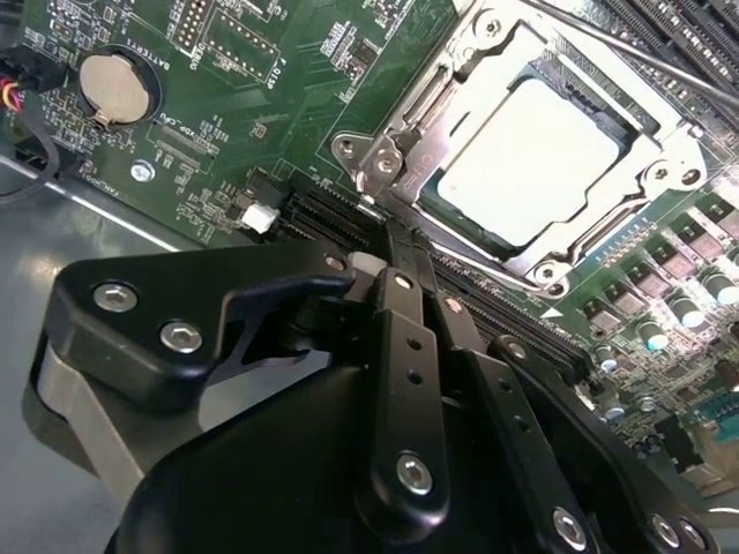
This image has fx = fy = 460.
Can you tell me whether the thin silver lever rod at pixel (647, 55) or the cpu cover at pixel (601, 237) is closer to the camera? thin silver lever rod
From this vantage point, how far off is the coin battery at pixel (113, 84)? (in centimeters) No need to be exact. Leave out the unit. 13
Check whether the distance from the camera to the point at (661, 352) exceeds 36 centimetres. No.
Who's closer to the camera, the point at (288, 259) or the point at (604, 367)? point at (288, 259)
